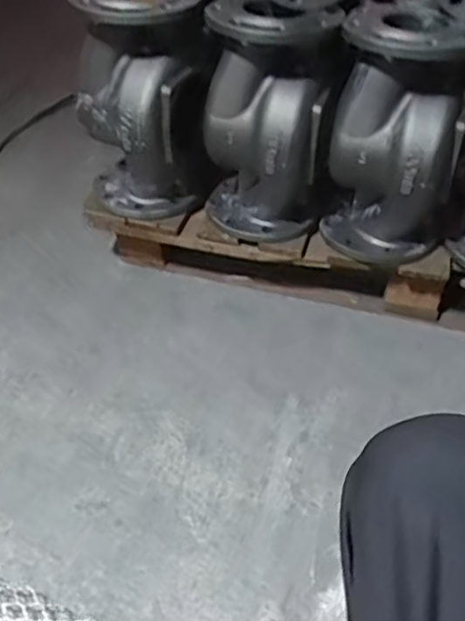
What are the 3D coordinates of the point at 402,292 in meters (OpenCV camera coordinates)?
(0.326, -0.035, 1.187)

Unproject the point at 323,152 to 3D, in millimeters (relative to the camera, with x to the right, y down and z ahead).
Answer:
(152, -265, 1039)

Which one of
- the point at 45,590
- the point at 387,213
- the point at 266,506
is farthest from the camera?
the point at 387,213

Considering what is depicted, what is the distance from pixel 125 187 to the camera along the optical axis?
119.7cm

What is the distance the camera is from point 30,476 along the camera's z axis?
0.96 m

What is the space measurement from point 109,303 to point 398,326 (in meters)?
0.57

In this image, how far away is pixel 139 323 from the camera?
121.2cm

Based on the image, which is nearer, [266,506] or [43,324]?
[266,506]

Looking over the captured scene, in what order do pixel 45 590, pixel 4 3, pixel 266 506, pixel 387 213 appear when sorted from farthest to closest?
pixel 4 3 → pixel 387 213 → pixel 266 506 → pixel 45 590

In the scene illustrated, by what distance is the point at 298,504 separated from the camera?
3.046ft

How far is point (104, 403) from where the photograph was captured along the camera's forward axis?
1061mm

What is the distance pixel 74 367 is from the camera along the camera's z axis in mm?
1119

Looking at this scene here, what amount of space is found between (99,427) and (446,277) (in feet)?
2.15

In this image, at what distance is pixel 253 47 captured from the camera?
3.021ft

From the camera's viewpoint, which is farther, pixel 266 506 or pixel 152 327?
pixel 152 327

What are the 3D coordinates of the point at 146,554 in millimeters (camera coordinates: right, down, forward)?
(-118, 335, 863)

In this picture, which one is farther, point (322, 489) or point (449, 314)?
point (449, 314)

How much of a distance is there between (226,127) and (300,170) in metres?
0.14

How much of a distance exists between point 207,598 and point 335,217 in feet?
2.25

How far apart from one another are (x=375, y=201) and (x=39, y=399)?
67.4 cm

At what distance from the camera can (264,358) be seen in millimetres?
1137

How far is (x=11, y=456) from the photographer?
3.232 ft

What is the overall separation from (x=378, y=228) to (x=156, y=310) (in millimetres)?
462
